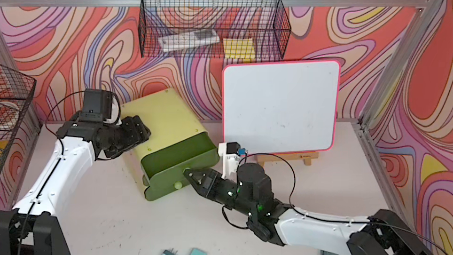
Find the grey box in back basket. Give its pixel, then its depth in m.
(183, 40), 0.901 m
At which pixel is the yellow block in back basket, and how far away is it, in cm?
(247, 54), 84.7 cm
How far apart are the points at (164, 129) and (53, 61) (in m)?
0.453
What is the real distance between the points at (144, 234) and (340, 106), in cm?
81.9
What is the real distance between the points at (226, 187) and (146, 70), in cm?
52.5
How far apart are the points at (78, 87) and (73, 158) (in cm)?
63.8
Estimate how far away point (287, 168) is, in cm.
82.0
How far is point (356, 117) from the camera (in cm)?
125.9
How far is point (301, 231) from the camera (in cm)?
61.9
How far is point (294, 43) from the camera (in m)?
1.026
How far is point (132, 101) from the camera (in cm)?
96.8
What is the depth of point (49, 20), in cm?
97.0
